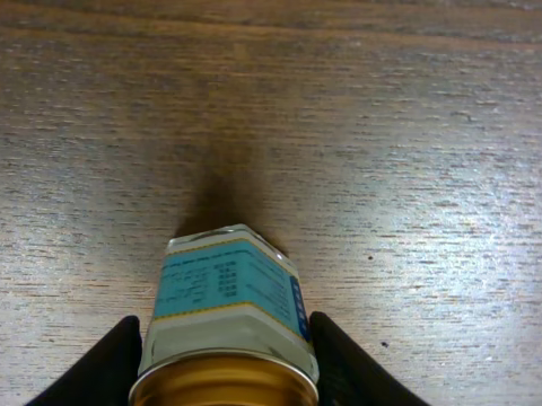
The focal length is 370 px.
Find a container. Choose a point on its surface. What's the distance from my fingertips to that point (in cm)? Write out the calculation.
Where the fingertips would meet: pixel (224, 333), depth ≈ 9.5 cm
Container: pixel (228, 354), depth ≈ 6.9 cm
Forward = object depth - fingertip depth = 6.9 - 9.5 = -2.6 cm
Right of the fingertips ≈ 0.1 cm
Down from the fingertips ≈ -0.5 cm
Distance = sqrt(forward^2 + right^2 + down^2) = sqrt((-2.6)^2 + 0.1^2 + (-0.5)^2) = 2.6 cm
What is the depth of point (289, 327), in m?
0.080
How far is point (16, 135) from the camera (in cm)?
9.3
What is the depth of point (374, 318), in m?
0.129
